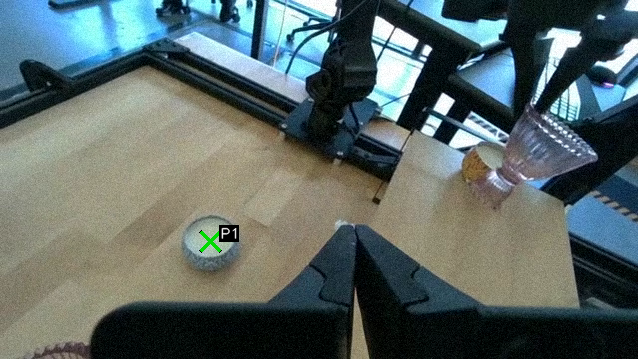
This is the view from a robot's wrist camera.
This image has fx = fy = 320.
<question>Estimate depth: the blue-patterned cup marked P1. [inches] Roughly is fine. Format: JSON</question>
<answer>{"result_in": 14}</answer>
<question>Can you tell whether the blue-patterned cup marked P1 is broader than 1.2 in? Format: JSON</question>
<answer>{"result": true}</answer>
